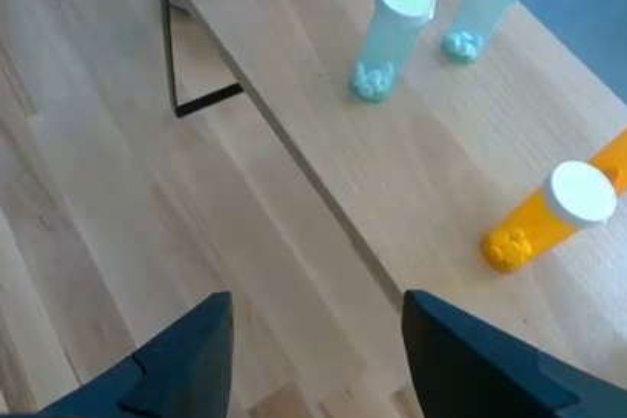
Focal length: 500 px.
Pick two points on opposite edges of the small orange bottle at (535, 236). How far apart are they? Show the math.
Physical size ~ 6.2 cm
Edge pixels: (500, 270), (601, 175)
Size in the image = sqrt((601 - 500)**2 + (270 - 175)**2) = 139 px
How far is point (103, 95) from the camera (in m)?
0.431
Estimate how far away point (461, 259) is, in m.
0.238
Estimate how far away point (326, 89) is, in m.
0.273
